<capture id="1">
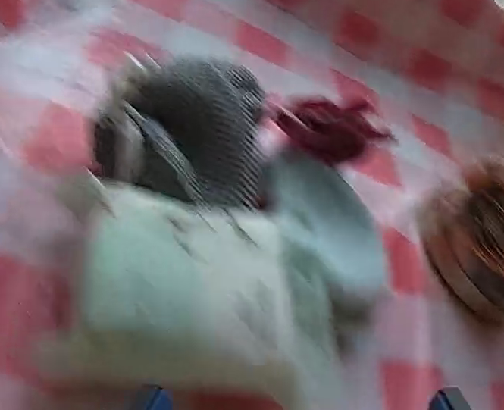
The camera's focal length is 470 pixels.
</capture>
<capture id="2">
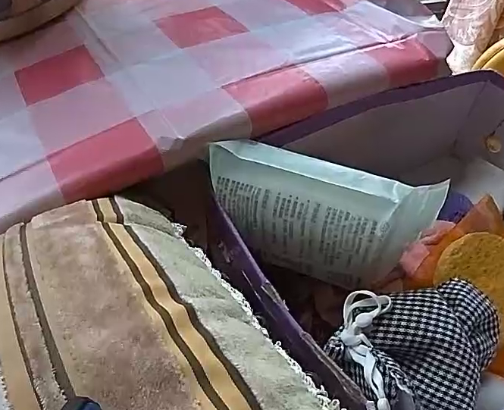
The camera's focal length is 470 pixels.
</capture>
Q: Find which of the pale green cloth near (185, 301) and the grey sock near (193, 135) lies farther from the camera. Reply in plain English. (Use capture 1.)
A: The more distant is the grey sock.
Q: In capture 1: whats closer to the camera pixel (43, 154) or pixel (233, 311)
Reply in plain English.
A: The closer one is pixel (233, 311).
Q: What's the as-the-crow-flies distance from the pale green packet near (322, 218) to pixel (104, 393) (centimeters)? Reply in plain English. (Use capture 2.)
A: Straight line: 15.1 centimetres.
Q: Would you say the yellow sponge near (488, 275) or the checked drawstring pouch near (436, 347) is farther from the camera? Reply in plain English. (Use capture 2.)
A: The yellow sponge is more distant.
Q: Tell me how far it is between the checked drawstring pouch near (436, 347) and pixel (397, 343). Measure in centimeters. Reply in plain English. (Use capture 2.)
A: About 2.0 centimetres, straight-line.
